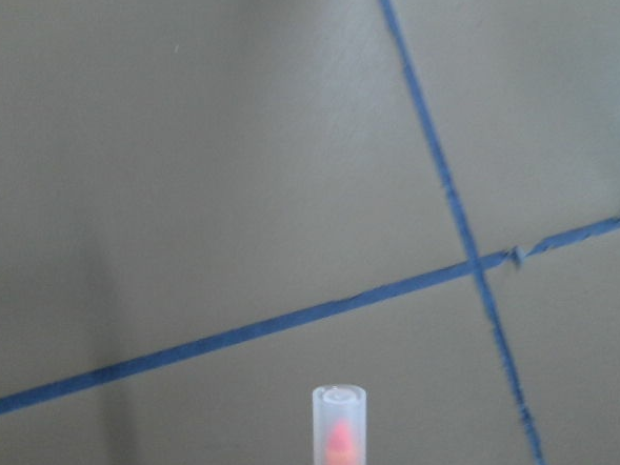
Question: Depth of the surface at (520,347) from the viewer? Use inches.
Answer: Roughly 14.1 in.

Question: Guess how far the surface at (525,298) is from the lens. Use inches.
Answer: Roughly 14.4 in.

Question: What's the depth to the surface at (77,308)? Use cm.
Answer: Roughly 32.1 cm.

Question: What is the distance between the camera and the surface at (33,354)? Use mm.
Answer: Roughly 312 mm.

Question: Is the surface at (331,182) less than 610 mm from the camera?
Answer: Yes.

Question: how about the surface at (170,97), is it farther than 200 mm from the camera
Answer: Yes.

